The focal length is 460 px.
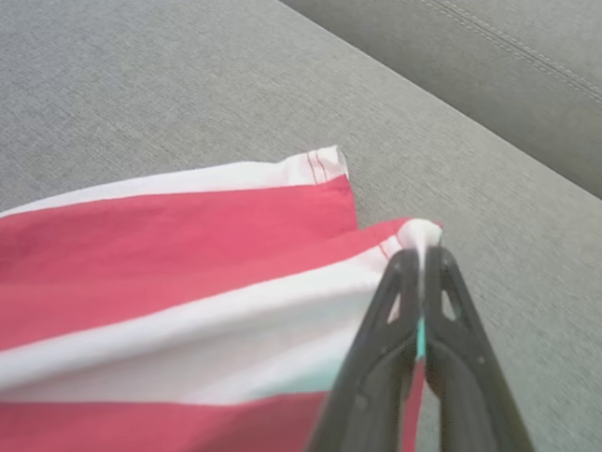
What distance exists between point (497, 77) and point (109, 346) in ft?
1.13

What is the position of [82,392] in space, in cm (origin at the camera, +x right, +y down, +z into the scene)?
(-7.1, 5.5, 17.3)

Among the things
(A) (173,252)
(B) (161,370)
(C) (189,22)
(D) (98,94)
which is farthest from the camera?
(C) (189,22)

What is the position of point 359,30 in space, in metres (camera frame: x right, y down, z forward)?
(0.053, -0.181, 0.424)

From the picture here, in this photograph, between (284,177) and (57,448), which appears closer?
(57,448)

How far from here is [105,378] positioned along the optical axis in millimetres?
171

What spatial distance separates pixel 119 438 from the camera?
0.542 ft

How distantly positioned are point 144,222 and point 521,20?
32.3 cm

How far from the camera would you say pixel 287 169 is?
0.807ft

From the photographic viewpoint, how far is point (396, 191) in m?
0.25

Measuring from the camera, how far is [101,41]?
30.3 centimetres

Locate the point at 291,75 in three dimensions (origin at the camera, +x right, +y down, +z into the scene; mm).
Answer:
(-5, -93, 294)

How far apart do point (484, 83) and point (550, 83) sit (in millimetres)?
55

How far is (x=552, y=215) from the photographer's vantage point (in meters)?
0.24

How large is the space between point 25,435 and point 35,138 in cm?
15.4

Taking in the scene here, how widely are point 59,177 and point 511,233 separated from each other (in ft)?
0.76

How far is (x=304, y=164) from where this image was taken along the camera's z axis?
24.6cm

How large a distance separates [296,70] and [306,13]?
0.19 meters

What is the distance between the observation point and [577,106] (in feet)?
1.11

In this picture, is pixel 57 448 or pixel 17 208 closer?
pixel 57 448

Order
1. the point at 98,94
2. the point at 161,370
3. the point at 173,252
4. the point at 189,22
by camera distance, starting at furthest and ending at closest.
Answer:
the point at 189,22 → the point at 98,94 → the point at 173,252 → the point at 161,370

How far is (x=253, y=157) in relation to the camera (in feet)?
0.85

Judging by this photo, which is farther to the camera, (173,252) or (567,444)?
(173,252)
